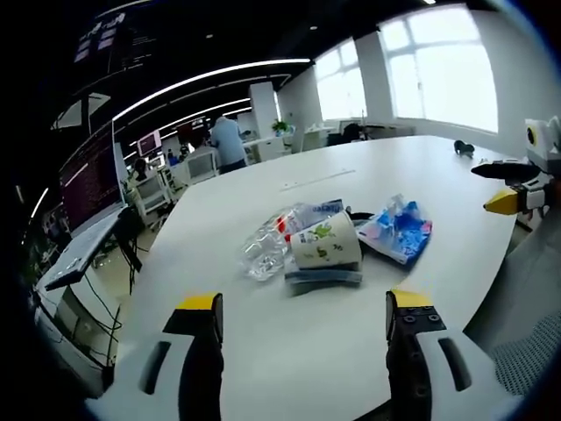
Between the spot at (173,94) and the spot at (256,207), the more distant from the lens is the spot at (173,94).
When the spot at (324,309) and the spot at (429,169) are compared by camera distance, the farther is the spot at (429,169).
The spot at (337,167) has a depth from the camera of 73cm.
